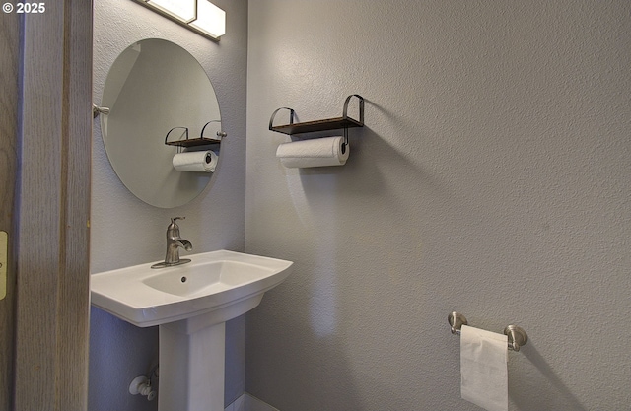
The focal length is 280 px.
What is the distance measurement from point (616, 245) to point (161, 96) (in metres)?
1.66

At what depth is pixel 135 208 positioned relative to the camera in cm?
111

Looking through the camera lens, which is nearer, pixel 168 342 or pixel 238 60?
pixel 168 342

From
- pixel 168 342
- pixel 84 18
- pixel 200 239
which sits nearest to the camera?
pixel 84 18

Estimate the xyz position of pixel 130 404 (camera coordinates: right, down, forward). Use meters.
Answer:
(-0.73, 0.78, 1.10)

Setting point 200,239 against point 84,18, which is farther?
point 200,239

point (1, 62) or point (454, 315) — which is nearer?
point (1, 62)

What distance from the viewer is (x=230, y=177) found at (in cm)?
148

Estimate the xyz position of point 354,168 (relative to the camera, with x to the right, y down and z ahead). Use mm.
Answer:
(168, -162, 1216)

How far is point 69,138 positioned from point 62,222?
0.11 metres

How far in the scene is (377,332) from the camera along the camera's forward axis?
117 cm

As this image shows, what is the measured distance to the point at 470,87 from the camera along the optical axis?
0.98 meters

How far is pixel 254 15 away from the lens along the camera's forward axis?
1.55 m

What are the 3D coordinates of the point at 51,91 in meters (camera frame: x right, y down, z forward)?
(-0.32, -0.14, 0.34)

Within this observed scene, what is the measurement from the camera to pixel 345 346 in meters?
1.24

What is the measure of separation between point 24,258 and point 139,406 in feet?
3.83

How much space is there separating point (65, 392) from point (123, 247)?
851mm

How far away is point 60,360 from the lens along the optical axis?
1.13 ft

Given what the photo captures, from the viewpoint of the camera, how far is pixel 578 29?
83cm

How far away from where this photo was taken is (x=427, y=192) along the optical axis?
1062 millimetres

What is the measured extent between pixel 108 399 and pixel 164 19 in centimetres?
152

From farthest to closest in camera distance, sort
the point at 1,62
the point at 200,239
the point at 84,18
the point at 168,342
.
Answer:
the point at 200,239, the point at 168,342, the point at 84,18, the point at 1,62

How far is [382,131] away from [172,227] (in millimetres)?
953
